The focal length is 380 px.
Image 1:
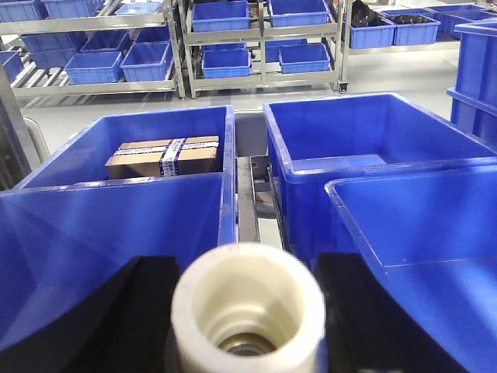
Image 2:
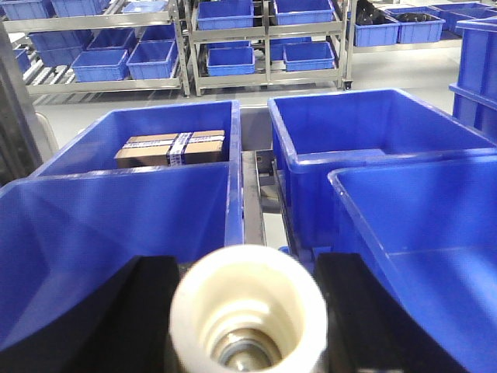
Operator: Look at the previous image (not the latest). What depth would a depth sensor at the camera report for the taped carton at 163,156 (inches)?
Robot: 31.6 inches.
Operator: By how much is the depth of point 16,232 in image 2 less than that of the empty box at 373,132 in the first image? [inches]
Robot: 14.4 inches.
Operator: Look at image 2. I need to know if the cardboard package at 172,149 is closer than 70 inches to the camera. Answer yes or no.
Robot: Yes.
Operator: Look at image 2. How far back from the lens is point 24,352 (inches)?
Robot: 2.7 inches.
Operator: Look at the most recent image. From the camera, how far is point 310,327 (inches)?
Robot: 3.2 inches.
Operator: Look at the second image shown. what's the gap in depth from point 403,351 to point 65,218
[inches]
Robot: 21.0 inches.
